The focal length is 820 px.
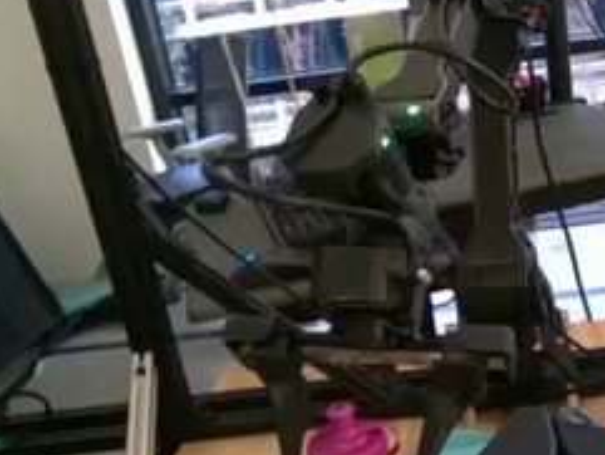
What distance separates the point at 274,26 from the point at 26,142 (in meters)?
1.128

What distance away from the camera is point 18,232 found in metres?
3.706

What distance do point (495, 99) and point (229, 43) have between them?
3219 mm

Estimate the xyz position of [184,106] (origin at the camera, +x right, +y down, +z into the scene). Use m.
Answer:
(-0.501, -0.535, 3.937)

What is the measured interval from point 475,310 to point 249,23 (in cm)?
319.6

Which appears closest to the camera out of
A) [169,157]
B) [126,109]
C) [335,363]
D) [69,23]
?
[335,363]

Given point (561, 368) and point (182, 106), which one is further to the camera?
point (182, 106)

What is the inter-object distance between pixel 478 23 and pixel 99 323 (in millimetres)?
3160

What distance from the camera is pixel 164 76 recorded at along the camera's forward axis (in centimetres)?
392.0

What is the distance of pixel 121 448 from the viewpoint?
915mm

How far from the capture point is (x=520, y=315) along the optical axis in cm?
77.4

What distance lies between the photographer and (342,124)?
51.1 cm

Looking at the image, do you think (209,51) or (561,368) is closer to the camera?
(561,368)

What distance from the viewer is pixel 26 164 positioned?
11.923ft

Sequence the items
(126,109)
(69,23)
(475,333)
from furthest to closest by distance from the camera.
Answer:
(126,109)
(69,23)
(475,333)

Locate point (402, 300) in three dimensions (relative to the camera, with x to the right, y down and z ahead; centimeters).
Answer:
(6.3, 4.5, 50.2)

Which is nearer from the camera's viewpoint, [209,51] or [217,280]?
[217,280]

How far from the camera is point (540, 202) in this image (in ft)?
3.626

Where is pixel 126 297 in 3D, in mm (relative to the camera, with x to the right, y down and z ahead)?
(-165, 70, 844)

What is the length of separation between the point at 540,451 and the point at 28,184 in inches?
147.24

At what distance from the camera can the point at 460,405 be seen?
1.579ft

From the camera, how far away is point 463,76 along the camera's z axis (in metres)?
0.669

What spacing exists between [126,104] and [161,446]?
3044 mm
